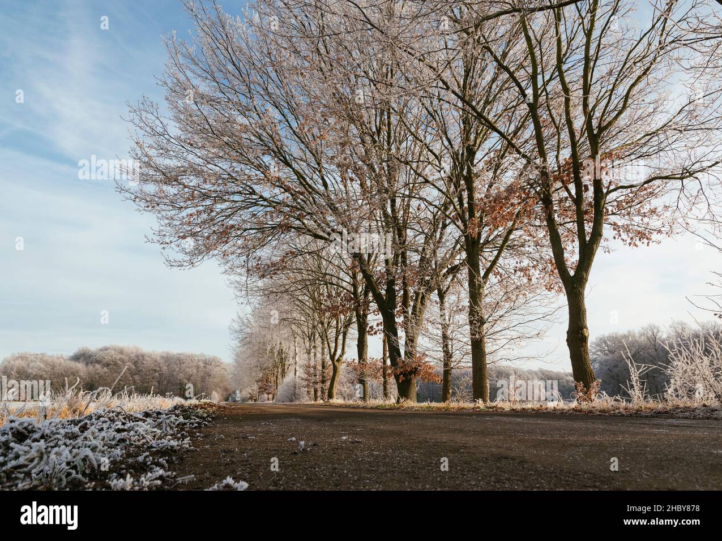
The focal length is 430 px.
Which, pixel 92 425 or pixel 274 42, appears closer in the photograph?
pixel 92 425

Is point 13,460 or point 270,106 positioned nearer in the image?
point 13,460

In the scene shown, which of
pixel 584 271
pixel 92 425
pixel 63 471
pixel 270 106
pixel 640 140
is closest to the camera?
pixel 63 471

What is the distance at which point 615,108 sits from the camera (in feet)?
32.1

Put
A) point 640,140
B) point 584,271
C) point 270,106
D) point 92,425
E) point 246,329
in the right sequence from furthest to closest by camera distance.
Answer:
point 246,329 → point 270,106 → point 640,140 → point 584,271 → point 92,425

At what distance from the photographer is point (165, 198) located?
40.0ft

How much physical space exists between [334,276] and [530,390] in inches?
290

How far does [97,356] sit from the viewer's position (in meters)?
60.9

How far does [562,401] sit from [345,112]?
8060 millimetres

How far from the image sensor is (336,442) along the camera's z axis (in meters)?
3.10

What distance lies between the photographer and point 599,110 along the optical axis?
1030cm

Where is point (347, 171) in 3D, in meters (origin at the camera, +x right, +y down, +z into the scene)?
(-0.37, -2.72, 11.92)

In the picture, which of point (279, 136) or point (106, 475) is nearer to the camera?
point (106, 475)

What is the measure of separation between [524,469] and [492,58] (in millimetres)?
9988

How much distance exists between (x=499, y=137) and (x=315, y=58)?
564 cm

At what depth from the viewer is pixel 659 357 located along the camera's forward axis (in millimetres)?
41713

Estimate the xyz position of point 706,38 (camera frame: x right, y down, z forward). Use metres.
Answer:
(5.41, -3.63, 6.79)

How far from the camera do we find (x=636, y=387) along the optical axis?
6997mm

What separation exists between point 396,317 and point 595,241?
6.05 metres

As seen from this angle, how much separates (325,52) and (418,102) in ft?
10.2

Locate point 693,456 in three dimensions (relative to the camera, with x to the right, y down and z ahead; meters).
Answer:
(1.85, 1.03, 2.41)

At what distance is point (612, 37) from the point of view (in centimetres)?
982

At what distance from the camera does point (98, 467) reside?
2050mm
